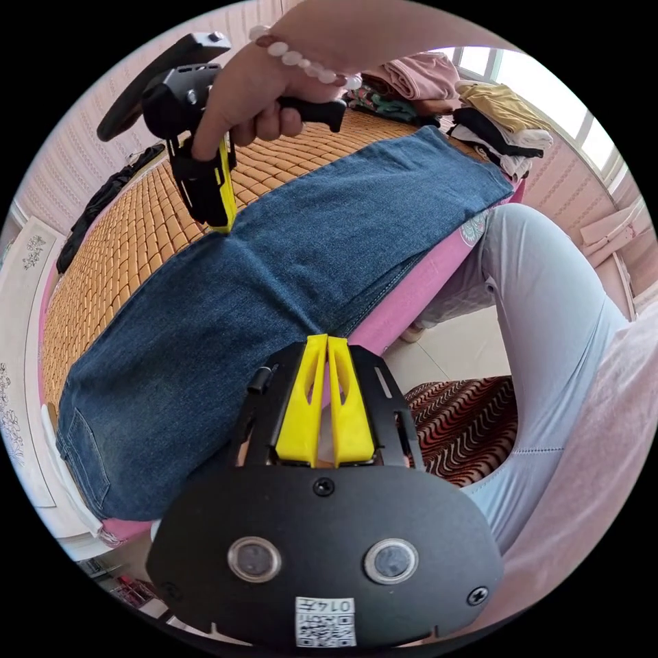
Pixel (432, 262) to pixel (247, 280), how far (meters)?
0.285 meters
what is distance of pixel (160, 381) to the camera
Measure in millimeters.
194 millimeters
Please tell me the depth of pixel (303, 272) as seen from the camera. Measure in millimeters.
235 millimeters
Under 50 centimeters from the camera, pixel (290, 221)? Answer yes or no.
yes
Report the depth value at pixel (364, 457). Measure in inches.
2.4 inches
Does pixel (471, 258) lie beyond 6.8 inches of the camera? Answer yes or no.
yes
